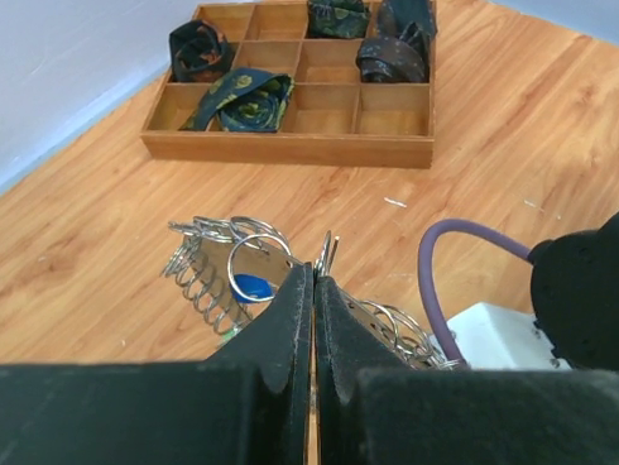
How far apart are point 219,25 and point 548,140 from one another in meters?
0.490

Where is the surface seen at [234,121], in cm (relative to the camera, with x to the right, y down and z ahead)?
(-8.8, -13.0, 57.8)

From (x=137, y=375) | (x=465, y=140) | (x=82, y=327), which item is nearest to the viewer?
(x=137, y=375)

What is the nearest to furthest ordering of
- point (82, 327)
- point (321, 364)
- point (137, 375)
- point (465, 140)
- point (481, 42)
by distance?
point (137, 375)
point (321, 364)
point (82, 327)
point (465, 140)
point (481, 42)

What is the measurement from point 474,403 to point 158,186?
61.2 cm

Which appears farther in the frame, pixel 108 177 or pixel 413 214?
pixel 108 177

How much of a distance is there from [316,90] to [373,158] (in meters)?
0.118

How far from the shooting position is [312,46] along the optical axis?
2.121 ft

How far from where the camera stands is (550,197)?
527mm

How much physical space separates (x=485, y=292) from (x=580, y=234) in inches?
11.75

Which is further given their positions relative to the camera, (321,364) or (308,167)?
(308,167)

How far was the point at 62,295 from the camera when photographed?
545mm

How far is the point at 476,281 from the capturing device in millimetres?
488

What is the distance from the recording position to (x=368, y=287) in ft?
1.643

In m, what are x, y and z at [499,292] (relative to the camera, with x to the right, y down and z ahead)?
(0.185, 0.058, 0.479)

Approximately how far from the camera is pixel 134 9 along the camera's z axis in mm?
672

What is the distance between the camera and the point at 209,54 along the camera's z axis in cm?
64.3

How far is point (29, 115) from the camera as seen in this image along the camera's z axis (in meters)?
0.641

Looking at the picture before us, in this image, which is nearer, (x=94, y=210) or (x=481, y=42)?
(x=94, y=210)

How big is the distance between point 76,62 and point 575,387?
73.7cm

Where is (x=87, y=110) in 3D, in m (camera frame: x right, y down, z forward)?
(-0.313, -0.172, 0.692)

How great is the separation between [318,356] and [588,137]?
0.590 m

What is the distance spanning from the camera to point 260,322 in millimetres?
102
